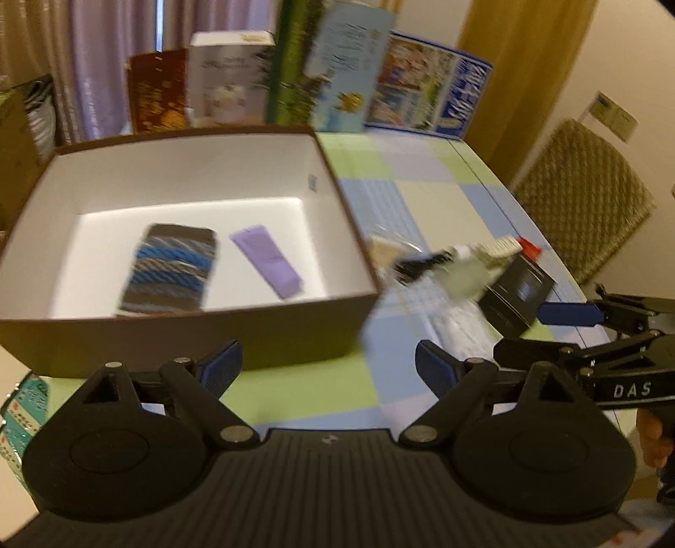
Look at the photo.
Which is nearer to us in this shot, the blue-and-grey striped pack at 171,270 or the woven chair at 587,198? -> blue-and-grey striped pack
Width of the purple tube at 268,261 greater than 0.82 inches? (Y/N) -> Y
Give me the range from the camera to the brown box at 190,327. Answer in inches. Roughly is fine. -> 8
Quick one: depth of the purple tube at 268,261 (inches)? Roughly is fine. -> 13
